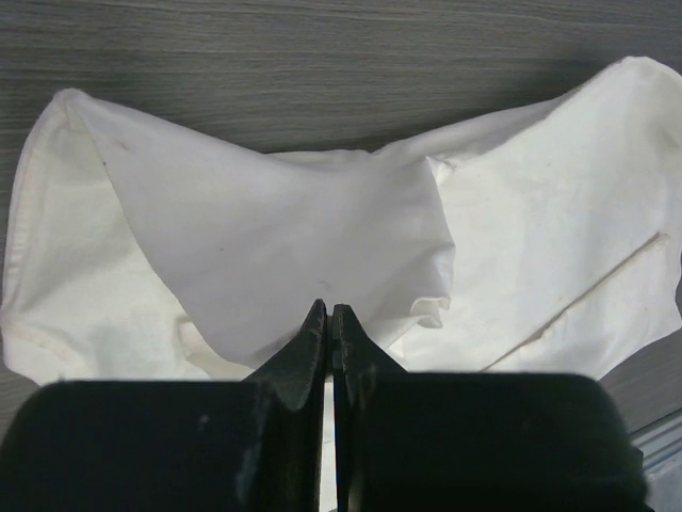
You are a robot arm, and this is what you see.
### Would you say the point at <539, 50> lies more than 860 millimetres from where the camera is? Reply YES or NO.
NO

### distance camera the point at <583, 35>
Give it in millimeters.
384 millimetres

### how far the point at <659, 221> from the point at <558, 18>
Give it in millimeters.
280 millimetres

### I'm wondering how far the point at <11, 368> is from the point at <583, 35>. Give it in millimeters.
520 millimetres

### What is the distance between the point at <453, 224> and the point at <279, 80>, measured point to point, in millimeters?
186 millimetres

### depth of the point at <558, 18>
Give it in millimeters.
368 millimetres

